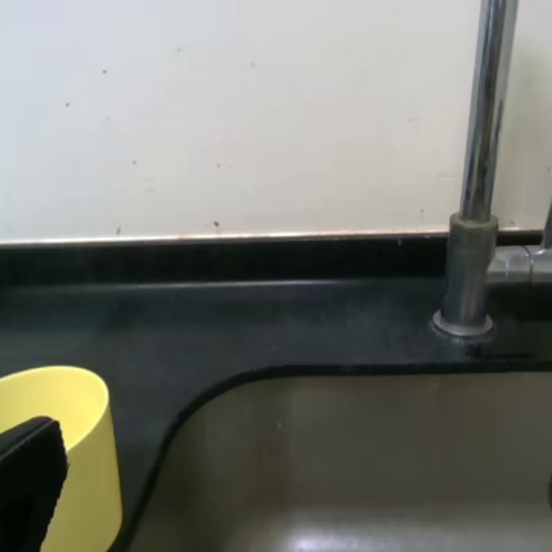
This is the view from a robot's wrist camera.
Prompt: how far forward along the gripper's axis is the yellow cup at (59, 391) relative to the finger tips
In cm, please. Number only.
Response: 12.9

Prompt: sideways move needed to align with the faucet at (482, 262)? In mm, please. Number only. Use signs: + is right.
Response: 129

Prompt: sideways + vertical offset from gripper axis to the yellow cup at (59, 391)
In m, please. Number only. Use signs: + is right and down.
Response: (-0.131, 0.097)

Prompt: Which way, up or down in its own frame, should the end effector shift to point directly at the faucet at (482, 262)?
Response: down

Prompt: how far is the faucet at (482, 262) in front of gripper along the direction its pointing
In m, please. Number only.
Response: 0.279

